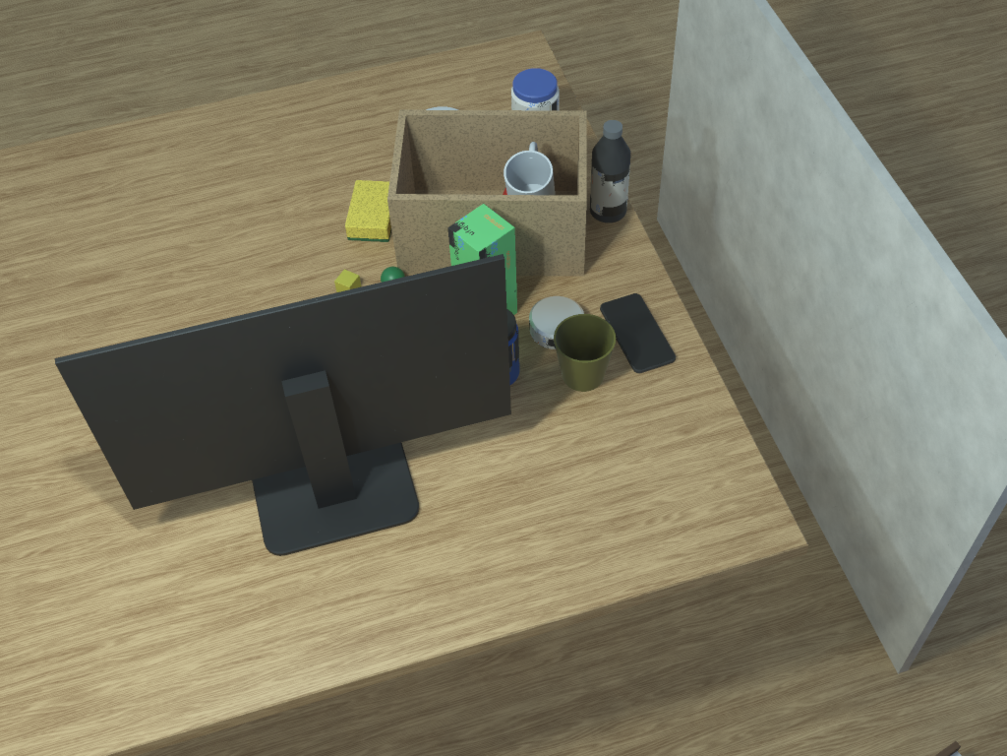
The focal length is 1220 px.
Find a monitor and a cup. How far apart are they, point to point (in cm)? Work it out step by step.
Monitor: pixel (304, 400), depth ≈ 151.3 cm
Cup: pixel (584, 346), depth ≈ 184.7 cm
Offset across the image ≈ 37.6 cm
Depth offset = 184.7 - 151.3 = 33.4 cm
Distance = √(offset across the image² + depth offset²) = √(37.6² + 33.4²) = 50.3 cm
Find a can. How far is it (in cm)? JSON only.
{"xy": [550, 318], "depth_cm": 187.3}
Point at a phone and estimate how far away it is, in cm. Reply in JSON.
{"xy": [637, 333], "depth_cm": 188.5}
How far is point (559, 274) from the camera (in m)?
1.966
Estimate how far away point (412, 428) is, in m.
1.673
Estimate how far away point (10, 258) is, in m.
2.027
